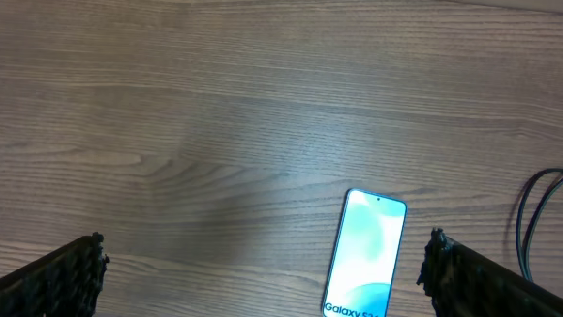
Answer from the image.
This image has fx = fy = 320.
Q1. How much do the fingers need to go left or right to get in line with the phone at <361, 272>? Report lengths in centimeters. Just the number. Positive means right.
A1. 13.0

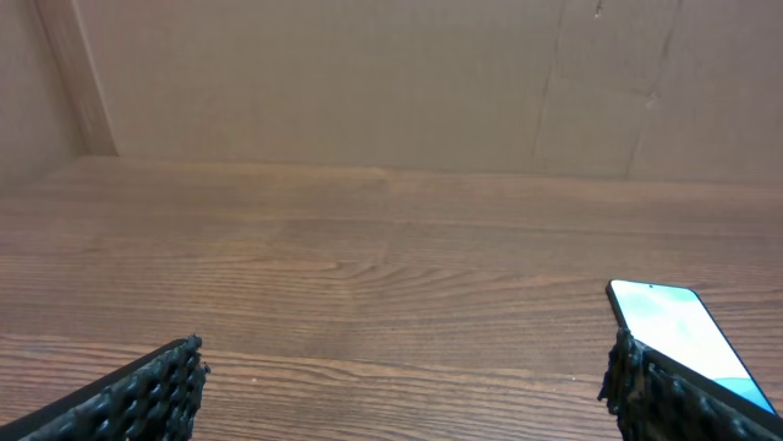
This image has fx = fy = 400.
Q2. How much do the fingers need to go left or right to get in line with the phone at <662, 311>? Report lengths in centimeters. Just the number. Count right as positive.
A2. 23.2

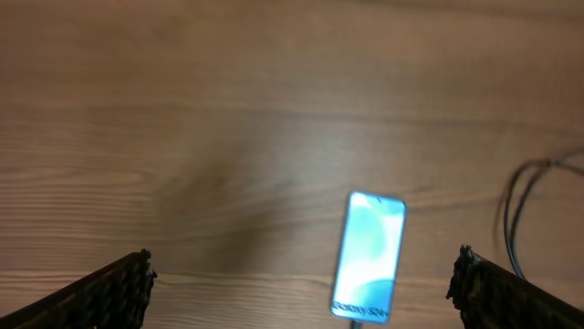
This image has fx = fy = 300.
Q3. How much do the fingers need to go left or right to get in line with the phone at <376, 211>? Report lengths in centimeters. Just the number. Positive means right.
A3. 10.7

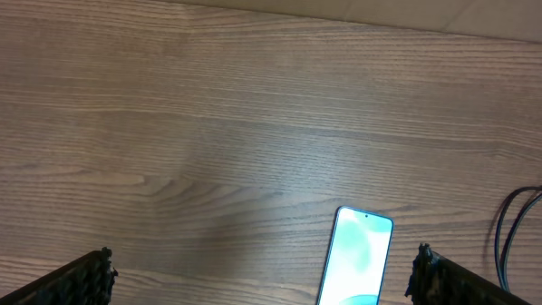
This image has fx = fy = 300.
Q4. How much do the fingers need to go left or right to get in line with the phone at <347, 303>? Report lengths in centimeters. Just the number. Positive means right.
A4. 12.1

